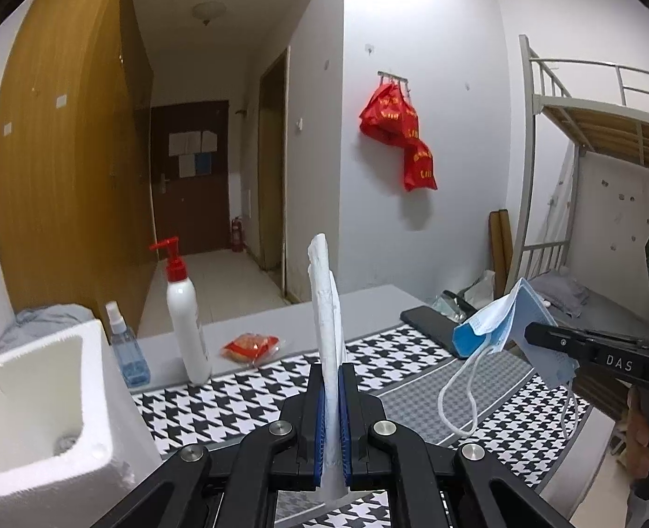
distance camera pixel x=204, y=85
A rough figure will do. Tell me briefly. Somewhere near 3.0 meters.
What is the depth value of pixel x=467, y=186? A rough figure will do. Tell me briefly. 1.8 meters or so.
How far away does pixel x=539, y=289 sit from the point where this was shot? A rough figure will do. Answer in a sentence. It's roughly 1.2 meters from the lens.
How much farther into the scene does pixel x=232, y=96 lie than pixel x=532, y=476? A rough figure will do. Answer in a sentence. Pixel x=232, y=96 is 3.0 meters farther back.
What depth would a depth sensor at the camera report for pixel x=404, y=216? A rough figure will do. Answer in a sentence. I'd say 1.6 meters.
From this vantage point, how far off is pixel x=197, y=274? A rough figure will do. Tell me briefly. About 2.9 meters from the camera.
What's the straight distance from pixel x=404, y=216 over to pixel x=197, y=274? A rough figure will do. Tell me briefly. roughly 2.3 meters
